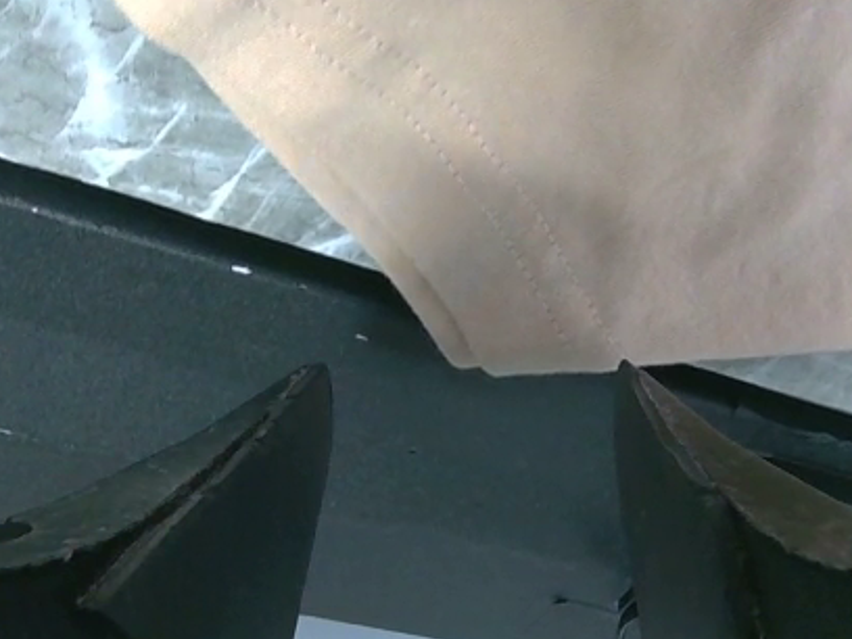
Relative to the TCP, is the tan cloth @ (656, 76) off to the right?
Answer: yes
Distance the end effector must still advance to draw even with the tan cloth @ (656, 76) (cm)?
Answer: 2.9 cm
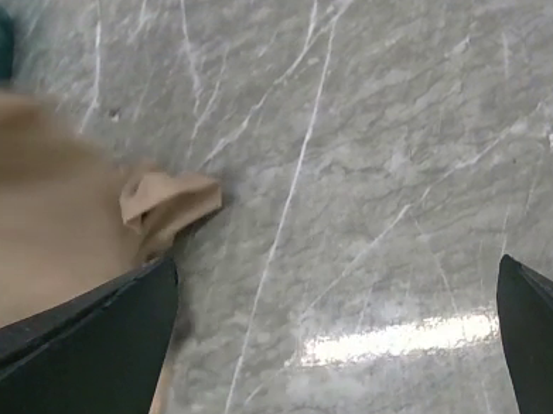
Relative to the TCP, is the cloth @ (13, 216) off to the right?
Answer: no
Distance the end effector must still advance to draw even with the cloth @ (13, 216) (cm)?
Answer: 10.7 cm
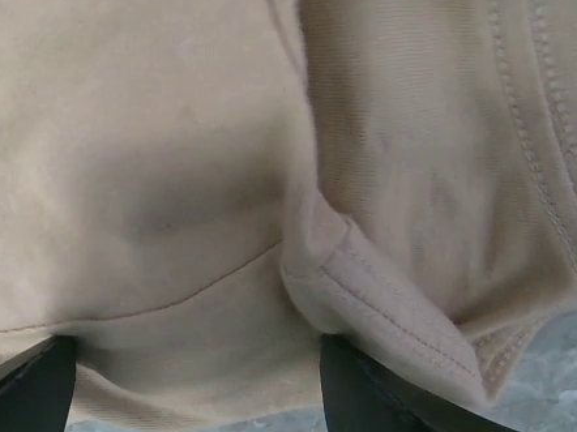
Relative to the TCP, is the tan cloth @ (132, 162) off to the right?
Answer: no
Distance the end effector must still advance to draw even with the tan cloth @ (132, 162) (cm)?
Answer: 1.9 cm
